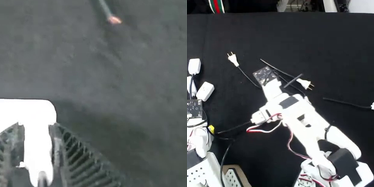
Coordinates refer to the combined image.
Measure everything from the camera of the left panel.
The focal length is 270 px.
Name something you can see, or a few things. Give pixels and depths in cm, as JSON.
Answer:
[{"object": "white plug", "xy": [38, 157], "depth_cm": 11.6}]

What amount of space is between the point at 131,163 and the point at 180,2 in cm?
7.8

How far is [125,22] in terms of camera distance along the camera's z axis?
12.7 centimetres

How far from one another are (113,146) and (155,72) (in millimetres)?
40

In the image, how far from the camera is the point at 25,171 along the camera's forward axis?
0.428ft

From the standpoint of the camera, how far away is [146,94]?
0.13 m

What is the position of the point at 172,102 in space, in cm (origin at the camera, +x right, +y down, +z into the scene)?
(3.7, 0.4, 13.5)

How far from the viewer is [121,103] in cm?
13.3

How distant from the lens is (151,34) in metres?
0.13

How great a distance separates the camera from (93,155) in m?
0.11

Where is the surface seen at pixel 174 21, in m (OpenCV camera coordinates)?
(0.036, -0.032, 0.129)

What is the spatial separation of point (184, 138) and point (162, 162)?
0.051 feet

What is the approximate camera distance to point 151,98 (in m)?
0.13

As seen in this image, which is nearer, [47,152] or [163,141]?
[47,152]

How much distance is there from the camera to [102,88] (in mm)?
131

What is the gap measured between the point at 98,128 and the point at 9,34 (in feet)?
0.20
